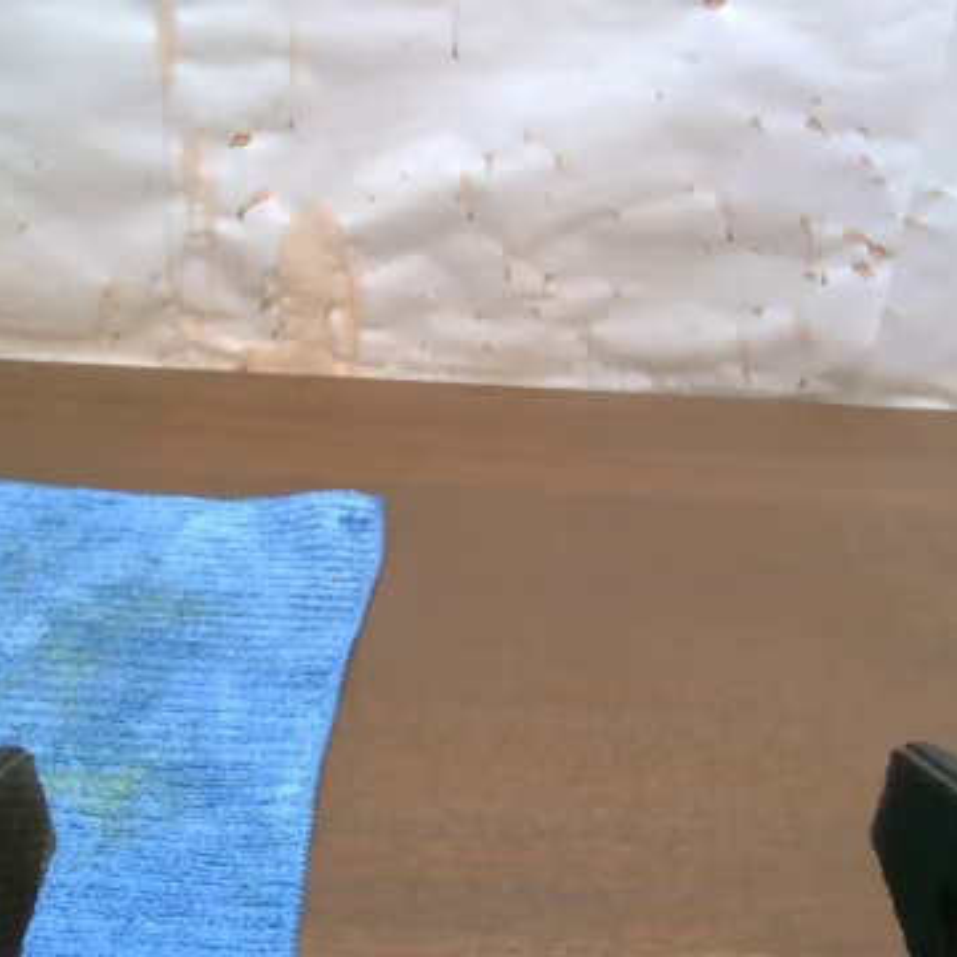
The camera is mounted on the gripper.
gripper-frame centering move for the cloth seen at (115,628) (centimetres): left by 15.6 and down by 14.8
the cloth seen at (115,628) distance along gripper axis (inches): 8.8
